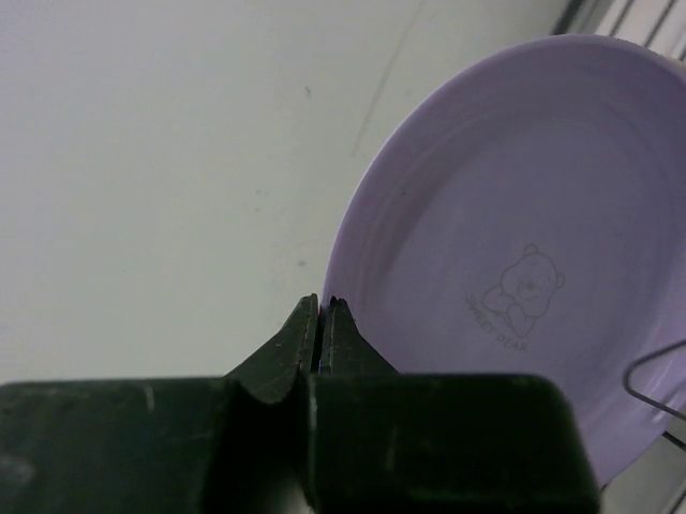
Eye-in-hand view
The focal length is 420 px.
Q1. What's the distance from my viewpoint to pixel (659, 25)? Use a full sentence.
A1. The depth of pixel (659, 25) is 336 mm.

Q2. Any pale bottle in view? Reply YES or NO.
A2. NO

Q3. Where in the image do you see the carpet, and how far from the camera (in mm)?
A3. I don't see any carpet in this image.

